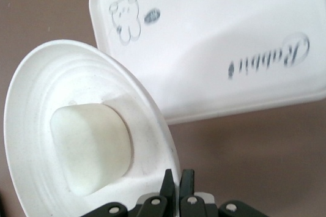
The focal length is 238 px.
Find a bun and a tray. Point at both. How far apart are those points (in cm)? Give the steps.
Bun: pixel (90, 147), depth: about 14.9 cm
Tray: pixel (224, 28), depth: about 25.9 cm
Gap in the image plane: about 14.5 cm
Depth gap = 25.9 - 14.9 = 11.0 cm
Straight-line distance = sqrt(gap in the image plane^2 + depth gap^2) = sqrt(14.5^2 + 11.0^2) = 18.2 cm
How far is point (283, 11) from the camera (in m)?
0.228
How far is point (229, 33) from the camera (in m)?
0.257
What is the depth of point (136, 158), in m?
0.179
